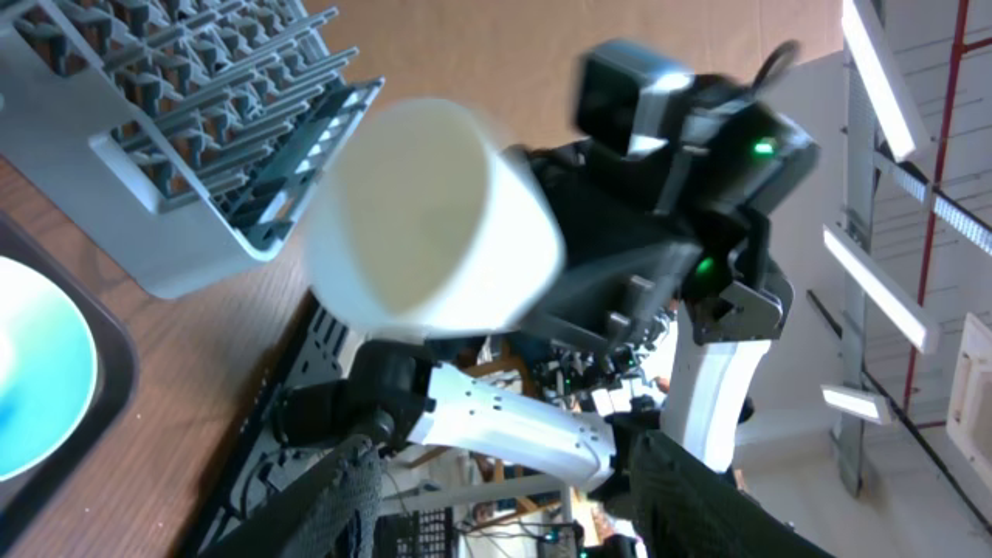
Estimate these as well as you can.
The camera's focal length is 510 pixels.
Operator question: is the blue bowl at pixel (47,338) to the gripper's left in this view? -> yes
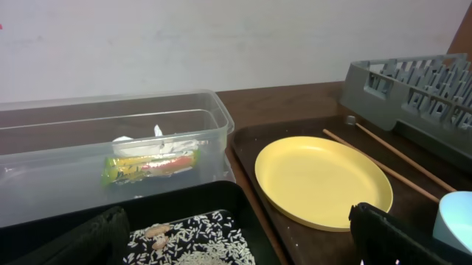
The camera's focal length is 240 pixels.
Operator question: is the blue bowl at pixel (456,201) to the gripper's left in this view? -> no
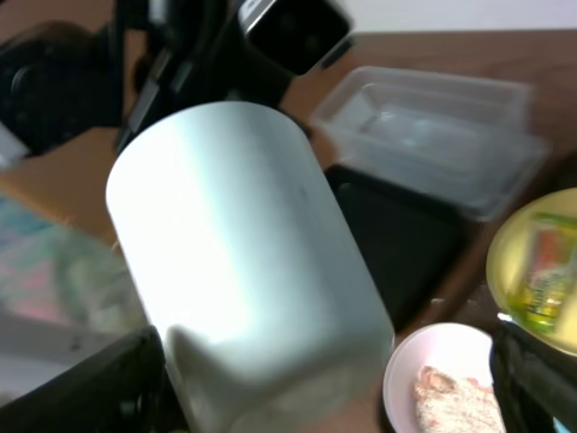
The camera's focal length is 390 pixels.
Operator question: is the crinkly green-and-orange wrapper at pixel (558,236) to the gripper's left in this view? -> no
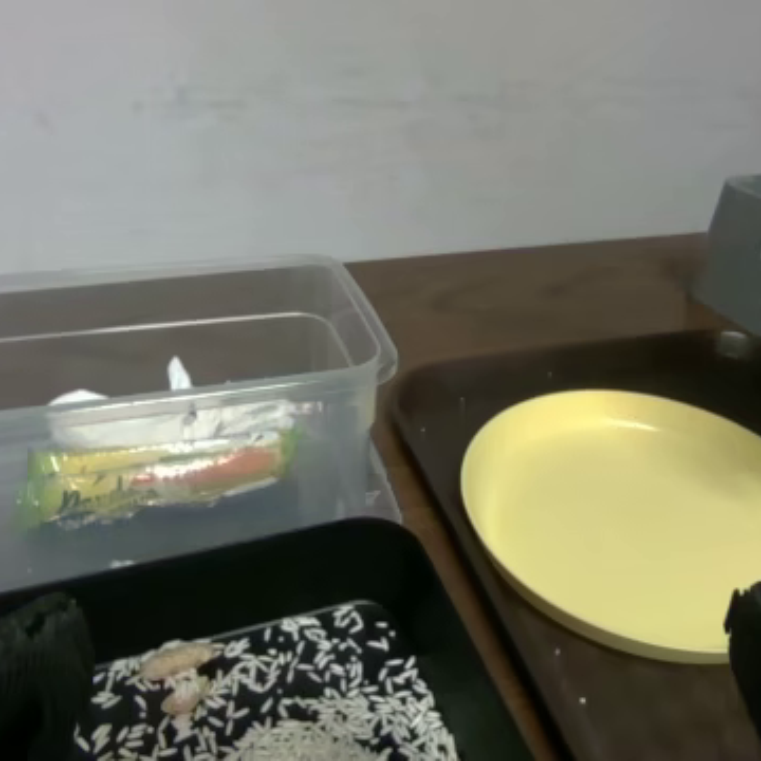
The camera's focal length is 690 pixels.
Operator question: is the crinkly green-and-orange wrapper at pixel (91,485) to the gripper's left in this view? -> yes
